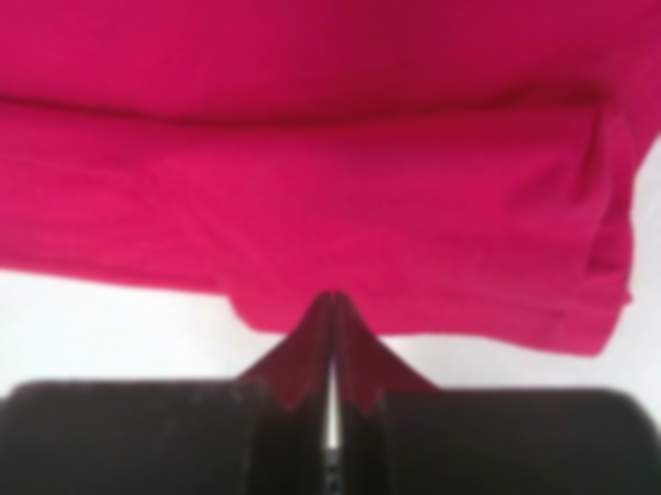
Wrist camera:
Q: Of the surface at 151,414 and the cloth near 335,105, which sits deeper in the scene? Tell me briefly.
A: The more distant is the cloth near 335,105.
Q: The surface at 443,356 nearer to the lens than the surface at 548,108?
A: Nope.
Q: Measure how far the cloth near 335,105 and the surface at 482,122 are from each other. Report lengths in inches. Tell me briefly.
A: It's about 2.2 inches.
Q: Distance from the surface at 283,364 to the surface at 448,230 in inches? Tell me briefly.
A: It comes to 5.4 inches.
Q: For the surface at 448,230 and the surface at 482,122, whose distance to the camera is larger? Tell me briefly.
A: The surface at 448,230 is further.
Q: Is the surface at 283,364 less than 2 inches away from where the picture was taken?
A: Nope.
